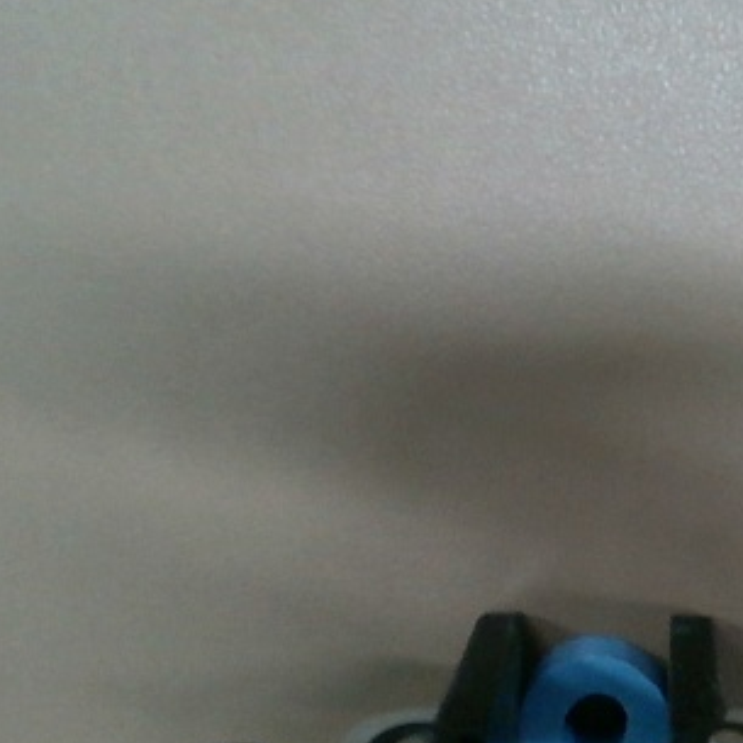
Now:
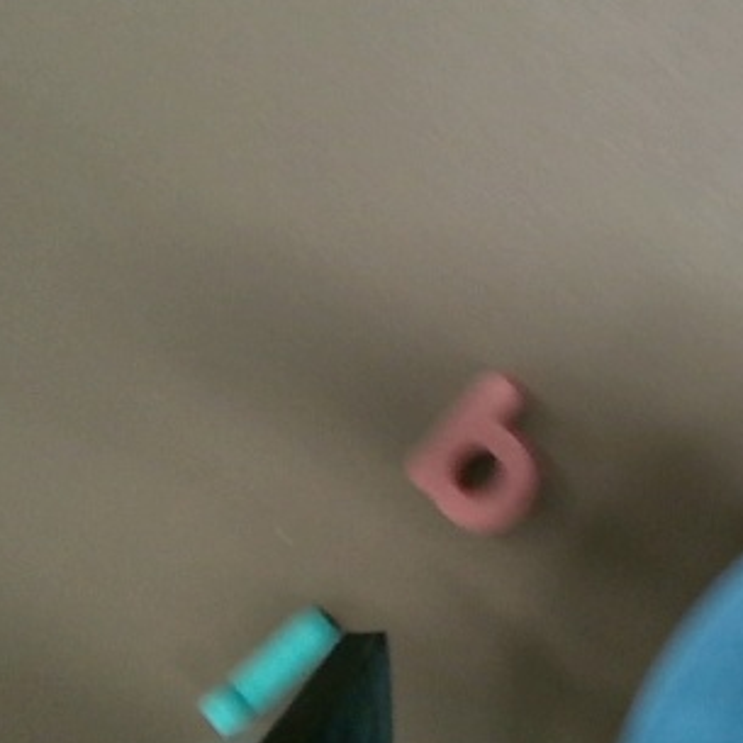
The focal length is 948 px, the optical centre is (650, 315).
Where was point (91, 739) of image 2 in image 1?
out of view
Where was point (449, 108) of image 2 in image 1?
out of view
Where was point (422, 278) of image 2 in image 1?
out of view
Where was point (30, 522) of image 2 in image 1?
out of view
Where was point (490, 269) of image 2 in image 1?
out of view
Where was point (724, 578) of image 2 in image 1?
out of view
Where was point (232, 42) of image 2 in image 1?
out of view
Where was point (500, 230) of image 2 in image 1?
out of view
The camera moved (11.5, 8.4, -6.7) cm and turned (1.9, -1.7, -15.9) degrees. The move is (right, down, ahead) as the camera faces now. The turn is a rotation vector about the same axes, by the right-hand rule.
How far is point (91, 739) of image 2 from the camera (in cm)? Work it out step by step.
Same point in image 1: out of view, so can't triangulate
Estimated depth ~ 22.8 cm
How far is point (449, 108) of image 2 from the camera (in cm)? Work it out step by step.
Same point in image 1: out of view, so can't triangulate
Estimated depth ~ 21.4 cm
